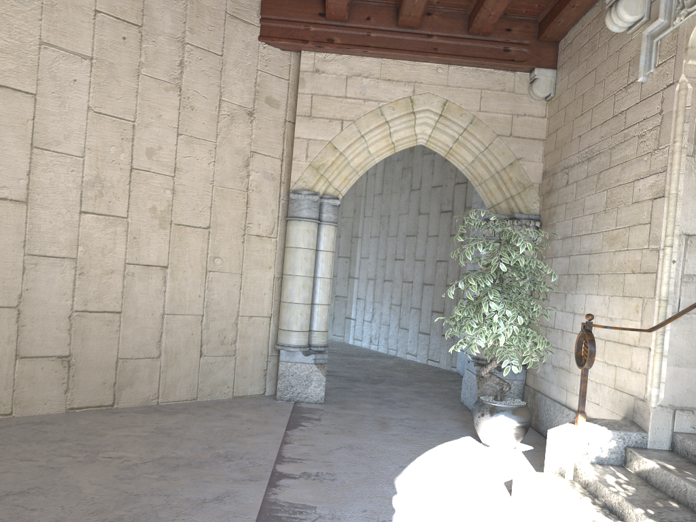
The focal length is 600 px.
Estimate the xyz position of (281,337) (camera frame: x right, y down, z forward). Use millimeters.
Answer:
(-557, 407, 5058)

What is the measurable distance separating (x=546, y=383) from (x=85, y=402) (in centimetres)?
337

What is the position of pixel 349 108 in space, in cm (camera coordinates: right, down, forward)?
(1, -152, 507)

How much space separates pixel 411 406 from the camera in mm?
5278

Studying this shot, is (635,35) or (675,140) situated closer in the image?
(675,140)

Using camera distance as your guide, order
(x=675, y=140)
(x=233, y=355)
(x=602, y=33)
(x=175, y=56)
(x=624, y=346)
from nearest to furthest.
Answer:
(x=675, y=140) < (x=624, y=346) < (x=602, y=33) < (x=175, y=56) < (x=233, y=355)

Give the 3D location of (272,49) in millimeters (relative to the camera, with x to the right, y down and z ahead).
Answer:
(-625, -1994, 5007)

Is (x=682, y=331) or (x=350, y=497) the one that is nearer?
(x=350, y=497)

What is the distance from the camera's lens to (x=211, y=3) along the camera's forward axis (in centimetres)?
460

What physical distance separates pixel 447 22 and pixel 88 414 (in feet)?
13.4

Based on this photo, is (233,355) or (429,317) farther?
(429,317)

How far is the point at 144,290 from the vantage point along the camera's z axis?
4389 mm

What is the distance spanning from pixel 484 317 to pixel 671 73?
1.73 m

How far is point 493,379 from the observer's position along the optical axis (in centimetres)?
411

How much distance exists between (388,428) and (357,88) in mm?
2793

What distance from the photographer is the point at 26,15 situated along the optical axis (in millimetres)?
3740

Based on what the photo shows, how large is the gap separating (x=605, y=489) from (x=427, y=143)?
133 inches

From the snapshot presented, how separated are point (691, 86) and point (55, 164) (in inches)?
149

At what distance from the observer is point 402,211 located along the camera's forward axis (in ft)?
29.5

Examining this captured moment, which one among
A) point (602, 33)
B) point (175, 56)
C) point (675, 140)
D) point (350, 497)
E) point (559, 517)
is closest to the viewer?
point (559, 517)

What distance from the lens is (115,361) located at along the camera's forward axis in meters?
4.28

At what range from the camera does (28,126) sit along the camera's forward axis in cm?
379

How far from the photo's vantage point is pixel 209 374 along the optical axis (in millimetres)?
4804
